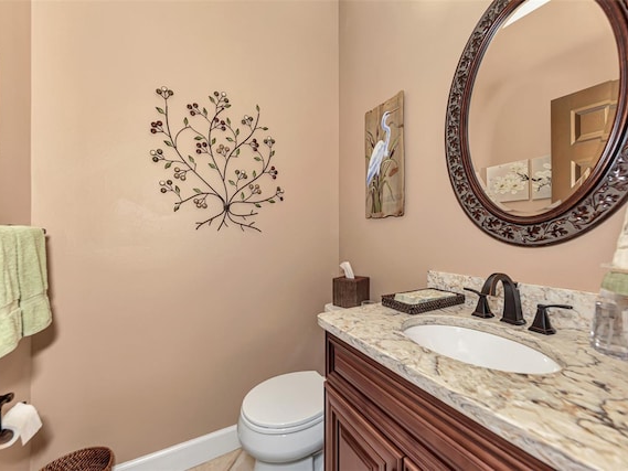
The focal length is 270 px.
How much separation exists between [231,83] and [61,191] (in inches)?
39.5

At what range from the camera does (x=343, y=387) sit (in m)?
0.84

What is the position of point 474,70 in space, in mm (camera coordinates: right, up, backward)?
(628, 647, -1031)

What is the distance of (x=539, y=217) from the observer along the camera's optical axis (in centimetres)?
84

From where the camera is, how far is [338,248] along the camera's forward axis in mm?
1968

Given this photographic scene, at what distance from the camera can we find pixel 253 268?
1698 mm

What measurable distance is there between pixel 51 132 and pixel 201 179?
2.04ft

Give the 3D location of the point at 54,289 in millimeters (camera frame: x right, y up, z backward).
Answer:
(-1159, -243, -1304)

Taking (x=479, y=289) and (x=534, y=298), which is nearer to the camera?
(x=534, y=298)

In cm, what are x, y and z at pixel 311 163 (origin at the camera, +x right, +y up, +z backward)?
(-1, 49, -187)

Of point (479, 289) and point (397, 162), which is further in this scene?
point (397, 162)

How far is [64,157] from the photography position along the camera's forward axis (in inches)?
51.7

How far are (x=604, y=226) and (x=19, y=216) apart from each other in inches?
81.0

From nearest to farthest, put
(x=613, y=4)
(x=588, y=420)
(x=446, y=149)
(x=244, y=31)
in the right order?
(x=588, y=420)
(x=613, y=4)
(x=446, y=149)
(x=244, y=31)

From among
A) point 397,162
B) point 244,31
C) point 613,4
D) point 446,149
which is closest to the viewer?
point 613,4

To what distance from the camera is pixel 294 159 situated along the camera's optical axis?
5.92ft

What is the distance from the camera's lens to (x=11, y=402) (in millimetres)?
1171

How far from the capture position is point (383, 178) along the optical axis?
4.92 ft

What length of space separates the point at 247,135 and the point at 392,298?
49.5 inches

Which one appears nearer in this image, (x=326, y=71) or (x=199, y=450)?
(x=199, y=450)

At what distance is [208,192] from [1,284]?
855mm

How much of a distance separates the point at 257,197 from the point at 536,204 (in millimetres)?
1366

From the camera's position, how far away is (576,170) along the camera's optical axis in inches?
30.1
